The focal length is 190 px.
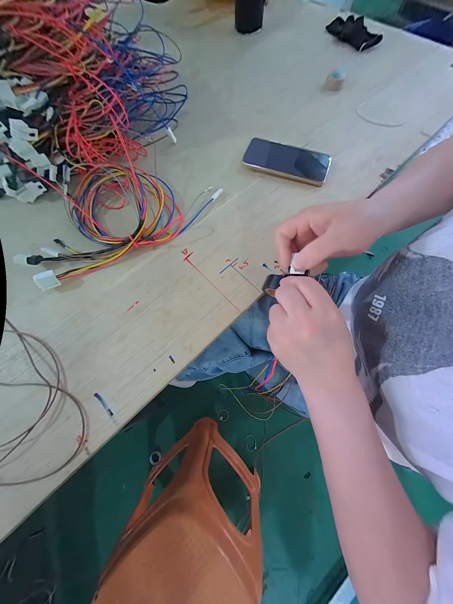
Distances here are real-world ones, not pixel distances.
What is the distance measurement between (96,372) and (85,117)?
0.439 m

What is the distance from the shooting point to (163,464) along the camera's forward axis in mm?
689

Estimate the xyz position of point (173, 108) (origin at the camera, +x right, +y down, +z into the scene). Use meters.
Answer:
(-0.123, -0.448, 0.442)

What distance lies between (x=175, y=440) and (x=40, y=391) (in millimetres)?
800

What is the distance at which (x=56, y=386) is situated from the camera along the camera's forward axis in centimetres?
25.5

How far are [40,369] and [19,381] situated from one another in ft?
0.093

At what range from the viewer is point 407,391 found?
0.170 meters

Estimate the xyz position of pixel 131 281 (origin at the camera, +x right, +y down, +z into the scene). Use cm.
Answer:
(-15.1, -3.2, 30.4)

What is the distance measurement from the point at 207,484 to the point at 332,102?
992 millimetres

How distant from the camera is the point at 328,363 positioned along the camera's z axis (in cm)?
17.6

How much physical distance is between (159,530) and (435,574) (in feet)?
1.558

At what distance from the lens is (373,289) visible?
239mm

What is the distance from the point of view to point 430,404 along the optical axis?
0.153 meters

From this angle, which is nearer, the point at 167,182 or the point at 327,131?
the point at 167,182

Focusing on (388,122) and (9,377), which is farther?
(388,122)

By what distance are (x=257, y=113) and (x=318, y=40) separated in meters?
0.380

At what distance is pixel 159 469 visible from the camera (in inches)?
26.85

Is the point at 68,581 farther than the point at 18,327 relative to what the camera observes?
Yes

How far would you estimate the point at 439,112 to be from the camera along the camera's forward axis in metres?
0.427

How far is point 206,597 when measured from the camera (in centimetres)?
36.3

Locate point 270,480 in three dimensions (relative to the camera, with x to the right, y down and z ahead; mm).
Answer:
(180, 727, 779)

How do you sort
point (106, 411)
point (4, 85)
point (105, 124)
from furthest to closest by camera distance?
point (105, 124) > point (4, 85) > point (106, 411)

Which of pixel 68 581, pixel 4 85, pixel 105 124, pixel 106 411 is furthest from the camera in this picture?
pixel 68 581
